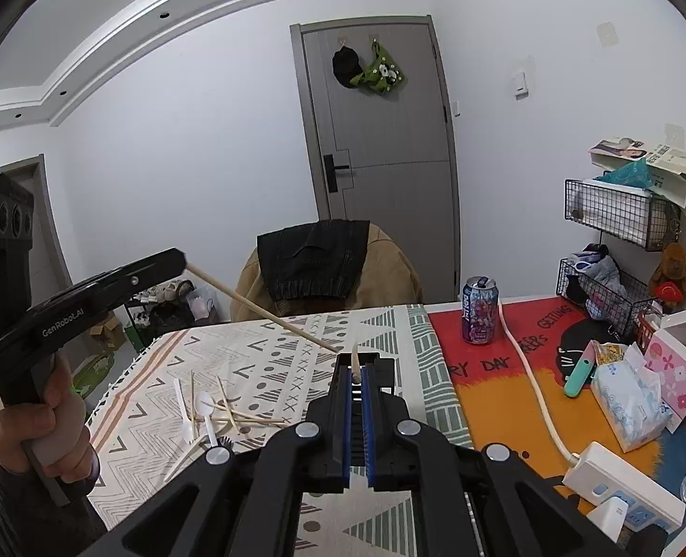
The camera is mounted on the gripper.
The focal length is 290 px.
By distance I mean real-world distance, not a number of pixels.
Operator: Give an estimate of the distance between the point at 167,111 and the point at 155,293. No need to be exact.
Robot: 1.3 m
Operator: How far would I have to move to get from the point at 146,242 to the point at 399,111 in a straight line? No need to be exact.
Robot: 2.0 m
Operator: How far from the camera would you say the point at 155,293 is? No need to be exact.
Robot: 1.8 m
Operator: From where this photo was taken, how far away is the point at 146,242? No need to be exact.
Robot: 1.8 m
Operator: Is the point at 221,77 less than 3 m from the camera? Reply YES or NO.
Robot: YES
